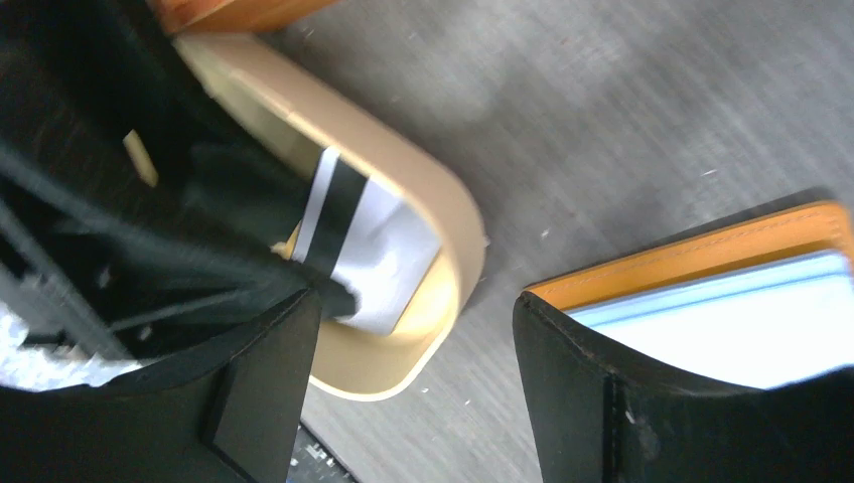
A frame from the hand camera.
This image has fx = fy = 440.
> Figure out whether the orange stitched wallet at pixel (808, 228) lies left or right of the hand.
right
